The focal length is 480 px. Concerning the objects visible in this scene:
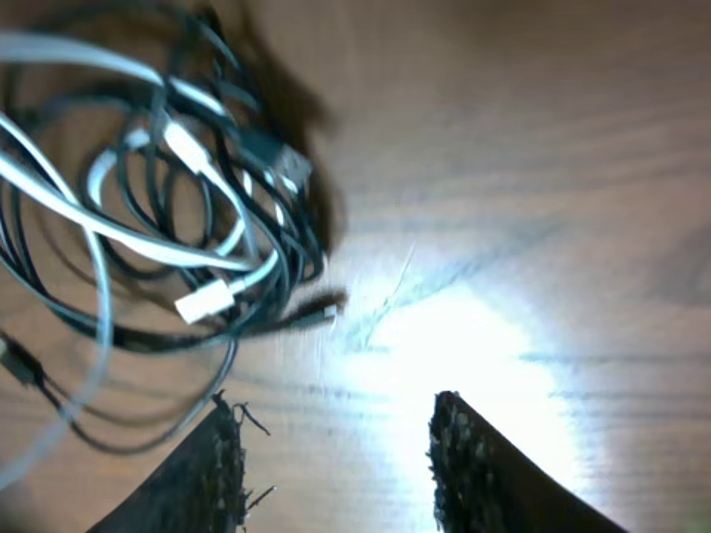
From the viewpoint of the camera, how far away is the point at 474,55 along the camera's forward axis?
196 mm

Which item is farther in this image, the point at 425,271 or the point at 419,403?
the point at 419,403

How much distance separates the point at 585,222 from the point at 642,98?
0.050 metres

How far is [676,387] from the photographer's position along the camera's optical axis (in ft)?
0.711

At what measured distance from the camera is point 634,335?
0.214m

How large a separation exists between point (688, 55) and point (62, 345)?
35.0 cm

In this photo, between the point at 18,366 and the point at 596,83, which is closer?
the point at 596,83

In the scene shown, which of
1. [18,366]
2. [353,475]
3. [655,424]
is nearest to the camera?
[655,424]

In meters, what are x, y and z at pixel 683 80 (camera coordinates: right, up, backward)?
(0.120, 0.069, -0.184)

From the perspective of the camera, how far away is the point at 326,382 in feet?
0.839

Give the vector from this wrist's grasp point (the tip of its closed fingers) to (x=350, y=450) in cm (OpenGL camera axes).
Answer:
(0.3, -6.7, -17.0)

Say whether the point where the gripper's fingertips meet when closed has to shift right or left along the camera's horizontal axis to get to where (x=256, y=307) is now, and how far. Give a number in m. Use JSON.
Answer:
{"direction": "left", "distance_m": 0.042}

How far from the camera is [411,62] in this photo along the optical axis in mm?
202

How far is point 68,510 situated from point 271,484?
0.576 feet

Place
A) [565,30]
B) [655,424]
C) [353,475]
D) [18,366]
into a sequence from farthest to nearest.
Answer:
1. [18,366]
2. [353,475]
3. [655,424]
4. [565,30]

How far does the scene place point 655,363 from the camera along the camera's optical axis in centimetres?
21.6

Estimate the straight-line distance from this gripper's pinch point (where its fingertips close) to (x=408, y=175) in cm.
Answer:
14.5

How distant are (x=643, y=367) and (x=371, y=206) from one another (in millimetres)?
139

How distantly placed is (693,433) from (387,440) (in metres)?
0.138

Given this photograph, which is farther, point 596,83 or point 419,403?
point 419,403

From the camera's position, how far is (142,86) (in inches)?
9.08

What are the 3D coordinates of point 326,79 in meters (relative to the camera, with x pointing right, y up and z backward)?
(-0.013, 0.083, -0.211)

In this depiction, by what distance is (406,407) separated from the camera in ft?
0.819

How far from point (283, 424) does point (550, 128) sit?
201 mm

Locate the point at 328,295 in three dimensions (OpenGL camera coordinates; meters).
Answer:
(-0.014, -0.014, -0.241)

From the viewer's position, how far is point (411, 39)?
0.653ft

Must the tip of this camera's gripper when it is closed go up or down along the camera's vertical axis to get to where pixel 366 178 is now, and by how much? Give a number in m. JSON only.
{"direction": "up", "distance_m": 0.075}
